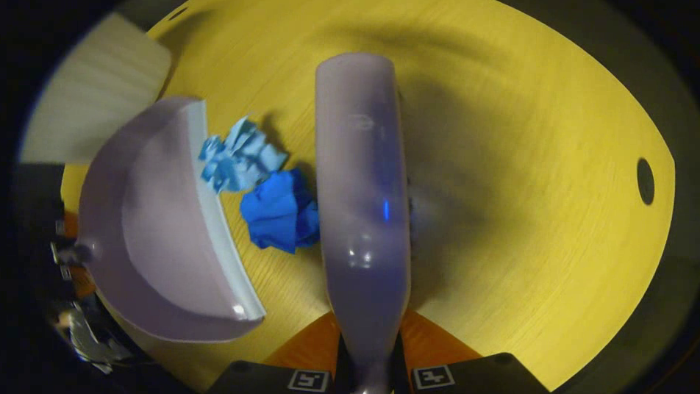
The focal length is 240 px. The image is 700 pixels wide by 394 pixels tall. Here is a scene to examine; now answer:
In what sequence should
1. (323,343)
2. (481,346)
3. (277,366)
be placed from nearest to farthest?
(277,366), (323,343), (481,346)

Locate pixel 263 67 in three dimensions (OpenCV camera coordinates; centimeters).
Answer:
(-6.8, -11.5, 14.9)

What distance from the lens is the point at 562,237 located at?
11.1 centimetres

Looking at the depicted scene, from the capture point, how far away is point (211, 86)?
6.28 inches

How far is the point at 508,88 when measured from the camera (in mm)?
120

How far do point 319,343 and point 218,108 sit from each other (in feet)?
0.643

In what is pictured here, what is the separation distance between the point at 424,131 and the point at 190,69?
235 mm

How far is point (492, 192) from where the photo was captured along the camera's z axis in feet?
0.407

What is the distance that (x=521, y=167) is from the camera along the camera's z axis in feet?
0.392

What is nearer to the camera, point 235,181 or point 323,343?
point 323,343

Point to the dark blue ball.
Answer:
(280, 212)

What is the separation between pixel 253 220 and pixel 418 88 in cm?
13.7

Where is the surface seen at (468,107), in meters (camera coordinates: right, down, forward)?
(0.075, -0.066, 0.126)

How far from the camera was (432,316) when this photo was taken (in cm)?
12.9

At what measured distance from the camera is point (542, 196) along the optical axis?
0.381 feet

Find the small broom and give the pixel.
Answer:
(363, 188)

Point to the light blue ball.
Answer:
(238, 155)

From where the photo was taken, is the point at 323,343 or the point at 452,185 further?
the point at 452,185

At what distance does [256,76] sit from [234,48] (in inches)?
2.33

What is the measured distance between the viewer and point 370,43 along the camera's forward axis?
0.136 metres
